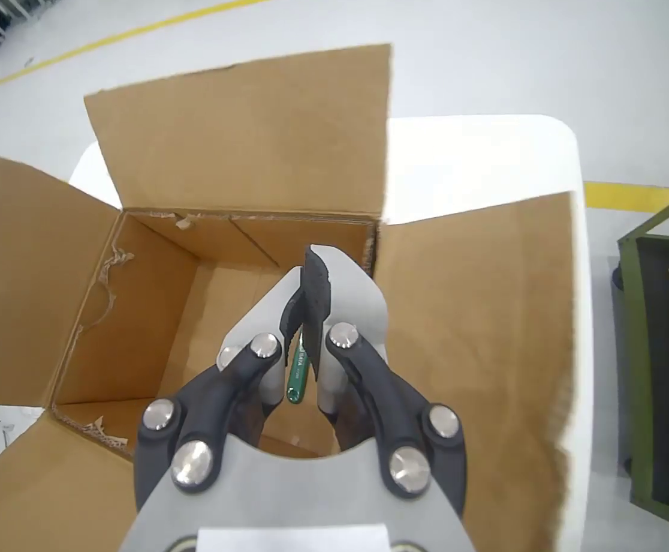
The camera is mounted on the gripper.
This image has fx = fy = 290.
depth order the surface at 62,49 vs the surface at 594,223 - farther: the surface at 62,49
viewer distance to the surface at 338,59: 20 cm
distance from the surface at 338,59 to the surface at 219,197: 16 cm
